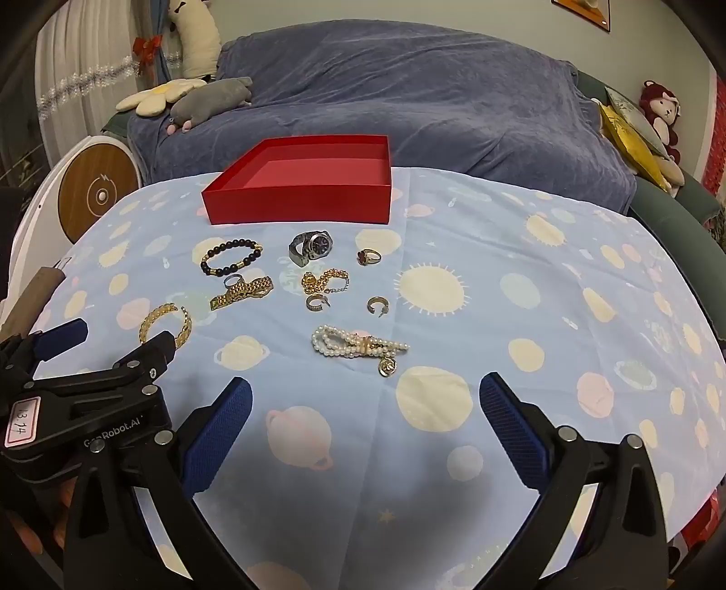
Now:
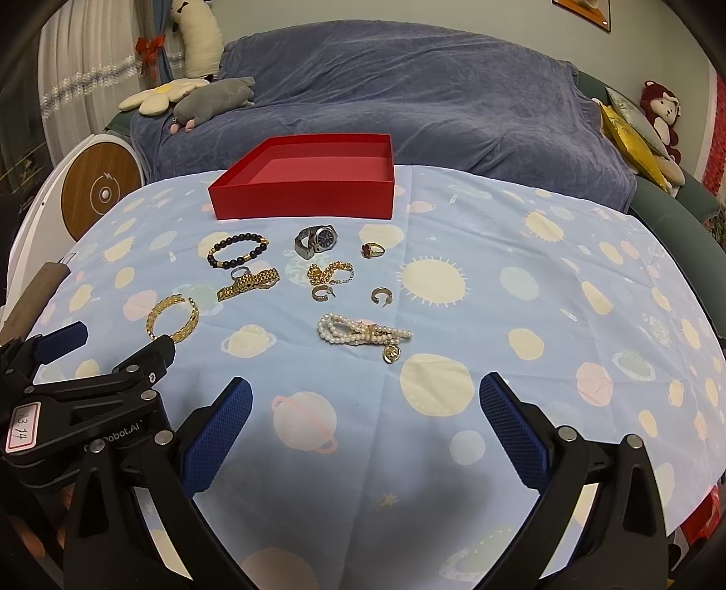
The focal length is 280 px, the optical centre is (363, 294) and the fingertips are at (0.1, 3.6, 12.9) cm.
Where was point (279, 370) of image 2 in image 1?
[273, 383]
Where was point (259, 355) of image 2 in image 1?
[253, 367]
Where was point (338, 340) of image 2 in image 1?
[332, 352]
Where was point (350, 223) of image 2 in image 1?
[346, 228]
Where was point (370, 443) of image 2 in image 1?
[366, 459]
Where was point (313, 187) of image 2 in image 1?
[308, 191]
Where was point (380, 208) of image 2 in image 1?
[376, 212]
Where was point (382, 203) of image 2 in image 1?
[379, 207]
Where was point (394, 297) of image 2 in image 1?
[391, 307]
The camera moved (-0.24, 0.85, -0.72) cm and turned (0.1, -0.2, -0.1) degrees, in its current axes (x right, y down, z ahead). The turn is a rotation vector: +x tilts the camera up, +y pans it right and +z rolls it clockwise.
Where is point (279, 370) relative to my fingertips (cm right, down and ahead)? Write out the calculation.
Match in image 1: (273, 383)
Lens distortion: too large to triangulate
Depth by eye ≈ 19.1 cm
Right of the camera ≈ -6.1 cm
Down from the camera ≈ 5.5 cm
Offset = (right, down, depth) − fingertips = (-6.1, 5.5, 19.1) − (0.1, 3.6, 12.9) = (-6.2, 1.9, 6.2) cm
Between the fingers? no
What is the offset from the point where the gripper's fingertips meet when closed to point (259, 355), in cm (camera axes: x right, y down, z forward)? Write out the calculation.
Match in image 1: (253, 367)
Lens distortion: too large to triangulate
Depth by eye ≈ 19.9 cm
Right of the camera ≈ -7.9 cm
Down from the camera ≈ 4.6 cm
Offset = (right, down, depth) − fingertips = (-7.9, 4.6, 19.9) − (0.1, 3.6, 12.9) = (-8.0, 1.0, 7.0) cm
Between the fingers? no
